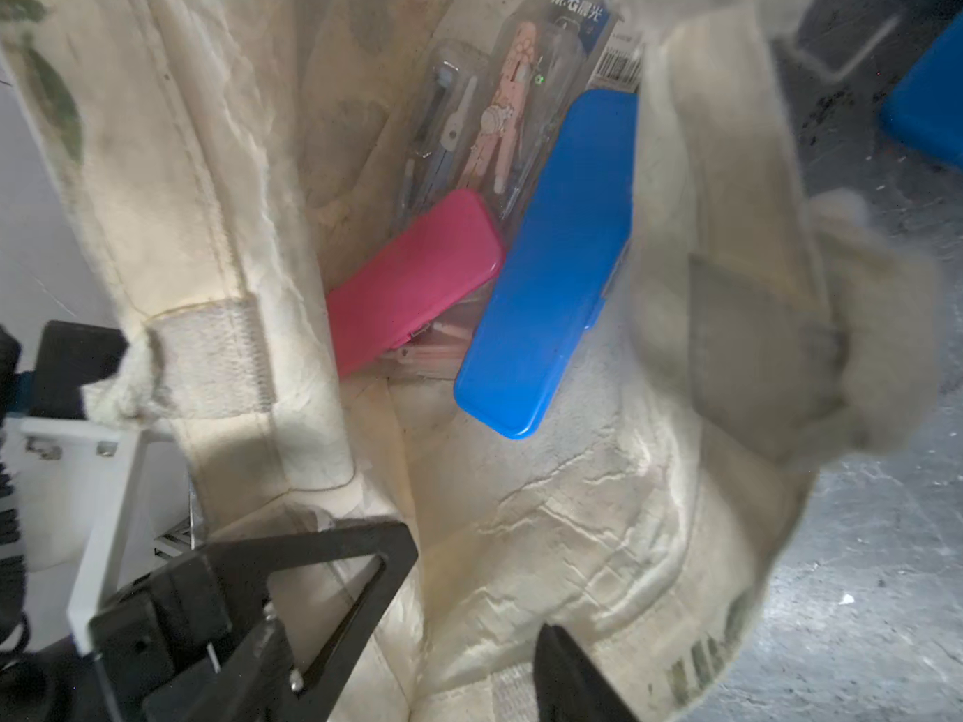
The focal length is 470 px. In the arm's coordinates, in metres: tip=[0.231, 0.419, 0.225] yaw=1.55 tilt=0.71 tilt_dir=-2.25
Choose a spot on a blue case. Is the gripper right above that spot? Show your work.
Blue case: pixel (573, 236)
Where the gripper would land: (594, 491)
Gap right in the image ≈ -0.016 m
Gap up in the image ≈ 0.107 m
Image right, in the arm's axes = (cos(yaw), sin(yaw)) = (cos(1.55), sin(1.55)) = (0.021, 1.000)
Image up, in the arm's axes = (-sin(yaw), cos(yaw)) = (-1.000, 0.021)
Move = gap right × image right + gap up × image up = -0.016 × (0.021, 1.000) + 0.107 × (-1.000, 0.021) = (-0.107, -0.014) m
Goal = tip + move = (0.231, 0.419) + (-0.107, -0.014) = (0.124, 0.405) m
Distance to move = √((-0.107)² + (-0.014)²) = 0.108 m
Lined up (within 0.02 m)? 0.108 ≥ 0.02, so no
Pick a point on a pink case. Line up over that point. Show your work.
Pink case: pixel (437, 262)
Where the gripper would land: (594, 491)
Gap right in the image ≈ -0.094 m
Gap up in the image ≈ 0.103 m
Image right, in the arm's axes = (cos(yaw), sin(yaw)) = (cos(1.55), sin(1.55)) = (0.021, 1.000)
Image up, in the arm's axes = (-sin(yaw), cos(yaw)) = (-1.000, 0.021)
Move = gap right × image right + gap up × image up = -0.094 × (0.021, 1.000) + 0.103 × (-1.000, 0.021) = (-0.105, -0.092) m
Goal = tip + move = (0.231, 0.419) + (-0.105, -0.092) = (0.126, 0.327) m
Distance to move = √((-0.105)² + (-0.092)²) = 0.140 m
Lined up before the move (within 0.02 m)? 0.140 ≥ 0.02, so no
